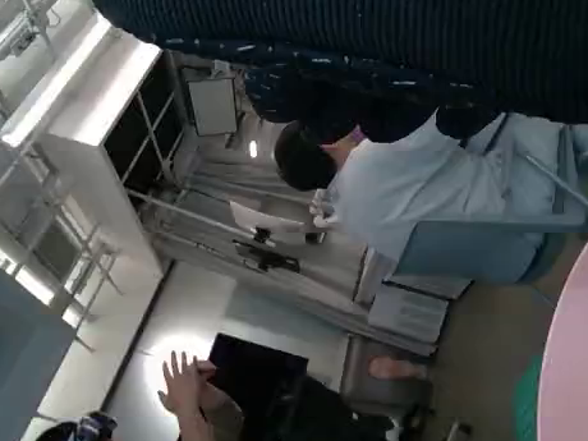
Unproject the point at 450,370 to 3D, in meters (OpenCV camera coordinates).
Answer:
(1.075, 1.022, 3.518)

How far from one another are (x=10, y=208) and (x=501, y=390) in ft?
9.333

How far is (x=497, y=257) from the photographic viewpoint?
139.5 centimetres

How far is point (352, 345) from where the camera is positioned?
4.209 metres

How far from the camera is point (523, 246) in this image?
1346 mm

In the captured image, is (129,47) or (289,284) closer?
(129,47)

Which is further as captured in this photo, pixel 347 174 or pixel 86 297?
pixel 86 297

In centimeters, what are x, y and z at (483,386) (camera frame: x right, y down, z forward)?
(106.7, 93.1, 287.4)

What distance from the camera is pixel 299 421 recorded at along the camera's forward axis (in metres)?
2.655

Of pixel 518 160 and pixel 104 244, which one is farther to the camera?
pixel 104 244

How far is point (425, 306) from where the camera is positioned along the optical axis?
393.0 centimetres

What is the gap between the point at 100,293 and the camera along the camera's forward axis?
4421 mm

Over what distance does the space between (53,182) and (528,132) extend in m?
2.891

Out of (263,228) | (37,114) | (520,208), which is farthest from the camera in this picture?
(263,228)

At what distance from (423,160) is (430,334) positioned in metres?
2.870

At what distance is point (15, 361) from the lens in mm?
3089

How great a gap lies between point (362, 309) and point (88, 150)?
2417 millimetres

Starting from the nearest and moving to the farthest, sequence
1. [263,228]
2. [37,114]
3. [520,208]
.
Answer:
[520,208] < [37,114] < [263,228]

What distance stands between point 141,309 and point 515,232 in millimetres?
3644

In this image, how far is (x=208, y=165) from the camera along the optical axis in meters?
5.117

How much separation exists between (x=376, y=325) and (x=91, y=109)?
99.68 inches

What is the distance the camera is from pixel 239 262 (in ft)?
14.437

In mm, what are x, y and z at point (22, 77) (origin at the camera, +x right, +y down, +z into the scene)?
(-1379, -731, 2656)
